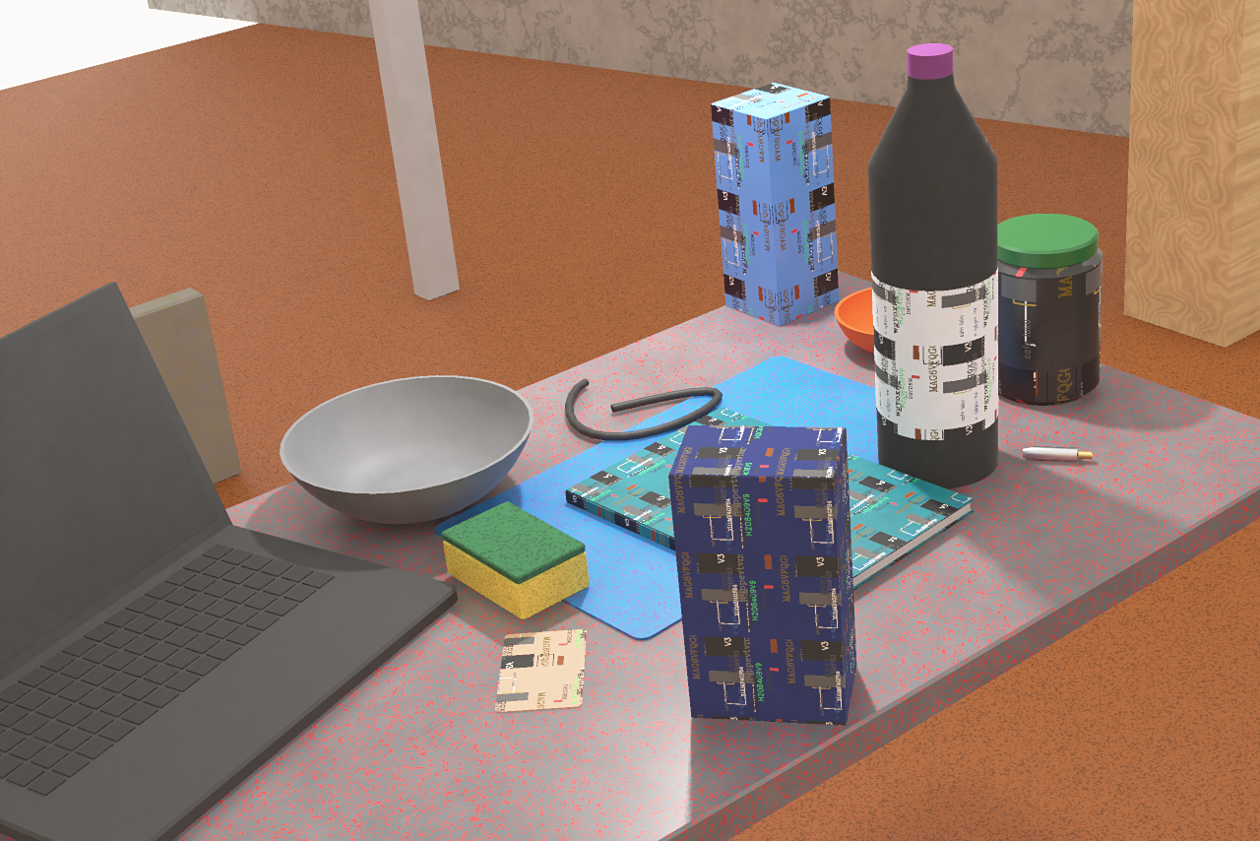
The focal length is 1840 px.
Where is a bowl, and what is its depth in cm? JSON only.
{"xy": [409, 446], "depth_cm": 143.9}
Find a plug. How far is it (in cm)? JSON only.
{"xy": [1055, 454], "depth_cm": 134.4}
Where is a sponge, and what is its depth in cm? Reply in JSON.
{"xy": [516, 559], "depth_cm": 122.4}
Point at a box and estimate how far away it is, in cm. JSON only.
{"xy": [776, 202], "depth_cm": 156.0}
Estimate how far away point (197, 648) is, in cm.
120.7
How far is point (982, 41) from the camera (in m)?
4.354
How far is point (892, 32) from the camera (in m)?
4.498
